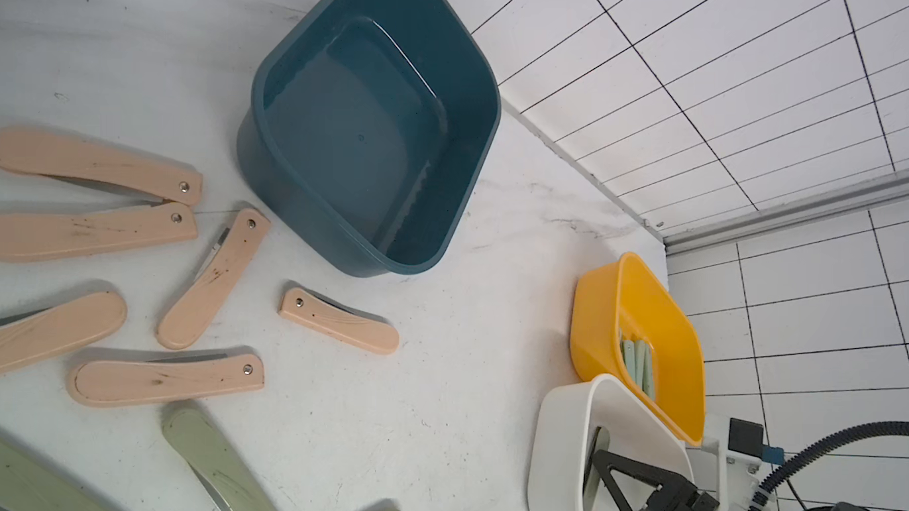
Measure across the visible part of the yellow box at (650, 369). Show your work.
Physical size ≈ 24.9 cm
Opposite edges: (581, 277), (701, 438)
Size in the image = √((701 − 581)² + (438 − 277)²) = 201 px
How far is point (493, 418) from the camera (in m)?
0.421
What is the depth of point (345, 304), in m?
0.340
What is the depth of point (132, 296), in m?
0.250
